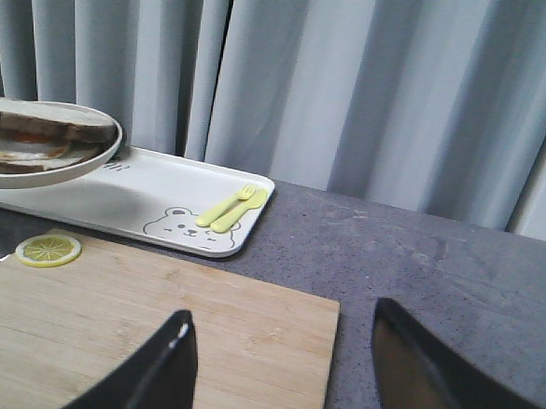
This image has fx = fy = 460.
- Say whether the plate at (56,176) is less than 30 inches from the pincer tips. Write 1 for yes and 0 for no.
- 1
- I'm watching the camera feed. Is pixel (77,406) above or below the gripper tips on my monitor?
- below
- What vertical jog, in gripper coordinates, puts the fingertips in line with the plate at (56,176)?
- down: 2.3 inches
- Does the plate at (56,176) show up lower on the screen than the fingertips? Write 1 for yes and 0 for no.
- 0
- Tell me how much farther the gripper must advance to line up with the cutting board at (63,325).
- 8.9 inches
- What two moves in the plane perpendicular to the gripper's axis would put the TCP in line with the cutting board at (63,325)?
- left: 7.2 inches and down: 5.9 inches
